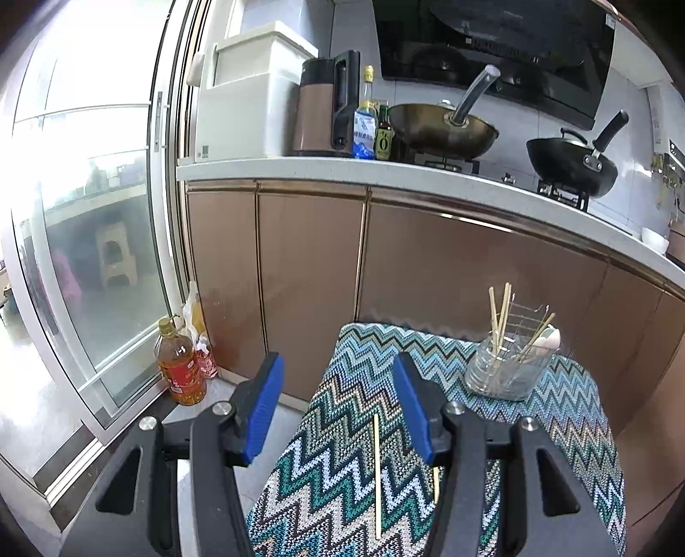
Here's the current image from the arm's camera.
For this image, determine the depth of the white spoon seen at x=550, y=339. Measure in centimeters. The white spoon seen at x=550, y=339 sits about 30.2 centimeters away.
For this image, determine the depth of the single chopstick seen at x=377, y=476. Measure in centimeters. The single chopstick seen at x=377, y=476 sits about 26.8 centimeters away.
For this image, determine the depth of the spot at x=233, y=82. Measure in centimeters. The spot at x=233, y=82 sits about 44.9 centimeters away.
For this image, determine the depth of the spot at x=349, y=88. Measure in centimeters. The spot at x=349, y=88 sits about 41.7 centimeters away.
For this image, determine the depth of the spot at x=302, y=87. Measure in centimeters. The spot at x=302, y=87 sits about 46.3 centimeters away.
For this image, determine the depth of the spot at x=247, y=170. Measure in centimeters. The spot at x=247, y=170 sits about 52.8 centimeters away.
